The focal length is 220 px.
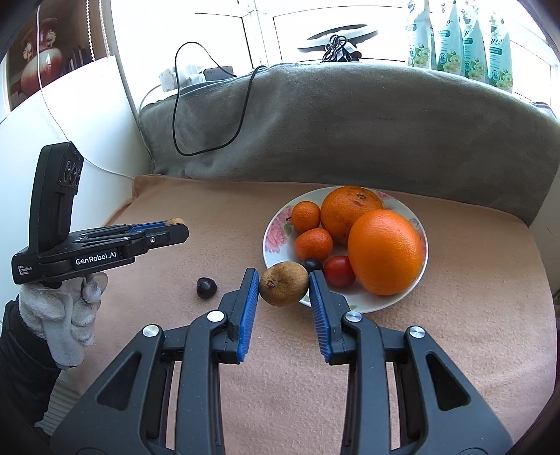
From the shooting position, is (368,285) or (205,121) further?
(205,121)

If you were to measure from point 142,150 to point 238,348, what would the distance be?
1.873ft

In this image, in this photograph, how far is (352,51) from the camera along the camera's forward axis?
21.4cm

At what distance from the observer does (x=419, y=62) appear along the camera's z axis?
0.842 feet

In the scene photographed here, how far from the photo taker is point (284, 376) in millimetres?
147

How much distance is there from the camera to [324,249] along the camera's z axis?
0.211 meters

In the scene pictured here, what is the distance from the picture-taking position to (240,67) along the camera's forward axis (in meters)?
0.807

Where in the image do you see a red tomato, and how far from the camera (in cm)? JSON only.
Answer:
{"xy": [338, 271], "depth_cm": 19.3}

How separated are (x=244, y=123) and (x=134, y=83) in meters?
0.372

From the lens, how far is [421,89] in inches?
6.77

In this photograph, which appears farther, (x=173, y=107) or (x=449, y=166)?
(x=173, y=107)

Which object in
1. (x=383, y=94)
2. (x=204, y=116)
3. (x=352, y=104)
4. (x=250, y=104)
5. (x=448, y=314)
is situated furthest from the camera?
(x=204, y=116)

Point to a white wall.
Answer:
[87,139]

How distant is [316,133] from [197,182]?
0.284m

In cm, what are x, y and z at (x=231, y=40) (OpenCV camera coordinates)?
(-22.2, -81.1, 69.7)

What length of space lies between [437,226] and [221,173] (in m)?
0.354

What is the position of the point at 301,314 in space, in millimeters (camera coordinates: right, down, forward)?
(19, 90, 193)

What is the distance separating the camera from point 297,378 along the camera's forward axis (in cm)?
14.4

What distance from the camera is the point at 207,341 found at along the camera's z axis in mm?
61
